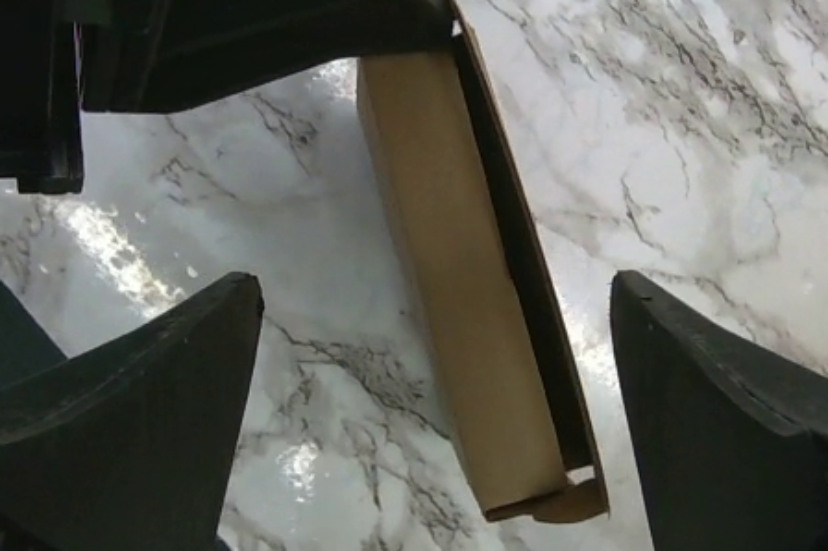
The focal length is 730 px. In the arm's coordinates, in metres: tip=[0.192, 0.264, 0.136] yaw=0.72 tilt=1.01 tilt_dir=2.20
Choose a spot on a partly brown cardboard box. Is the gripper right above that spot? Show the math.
Partly brown cardboard box: at (459, 213)
Spot straight below the gripper: (416, 290)
Gap right in the image ≈ 0.011 m
Gap up in the image ≈ 0.020 m
Image right, in the arm's axes = (cos(yaw), sin(yaw)) = (cos(0.72), sin(0.72)) = (0.752, 0.659)
Image up, in the arm's axes = (-sin(yaw), cos(yaw)) = (-0.659, 0.752)
Move = gap right × image right + gap up × image up = 0.011 × (0.752, 0.659) + 0.020 × (-0.659, 0.752) = (-0.005, 0.022) m
New position = tip + move = (0.192, 0.264) + (-0.005, 0.022) = (0.187, 0.286) m
Distance to move = √((-0.005)² + 0.022²) = 0.023 m
Lined up (within 0.02 m)? 0.023 ≥ 0.02, so no
